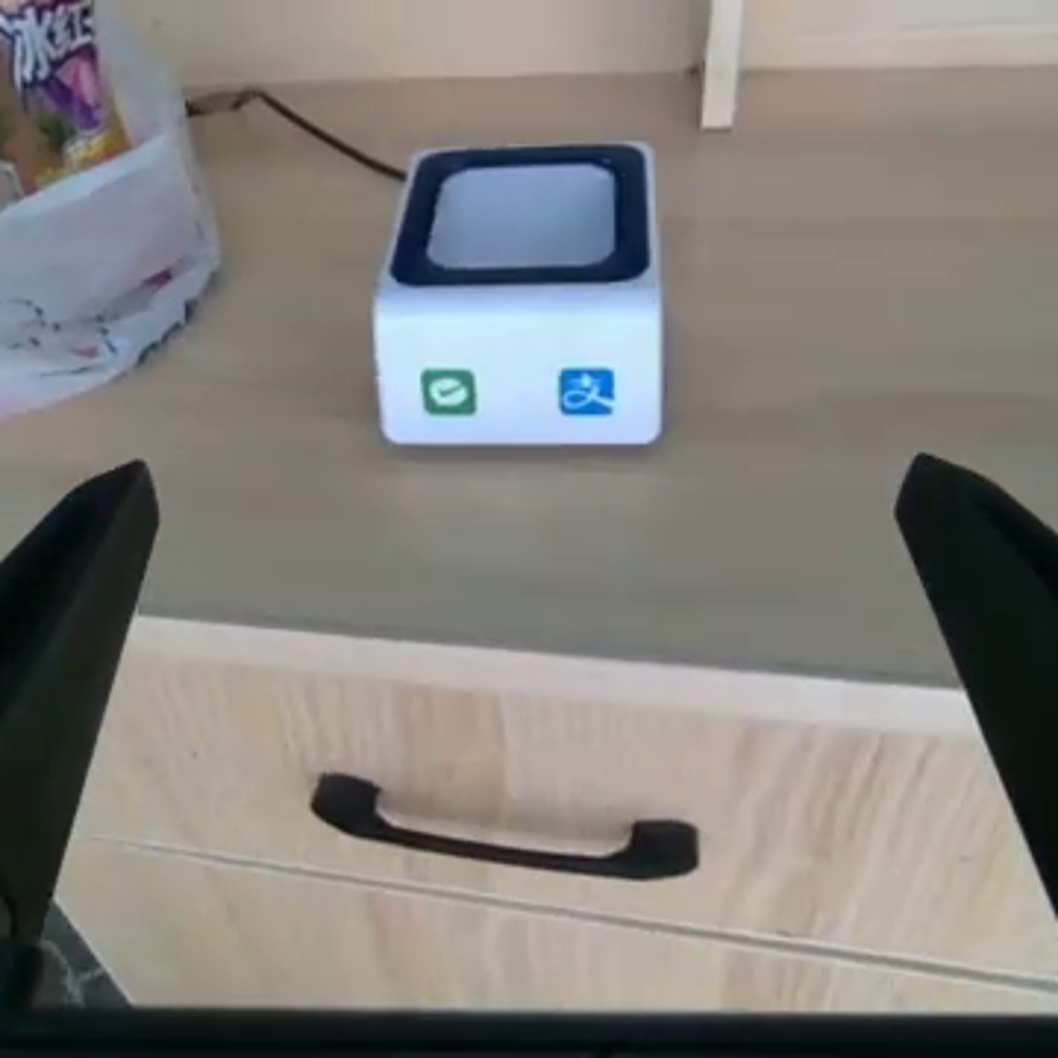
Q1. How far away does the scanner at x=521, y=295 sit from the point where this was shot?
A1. 32.9 cm, roughly.

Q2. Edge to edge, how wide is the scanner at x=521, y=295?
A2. Something like 9.6 cm.

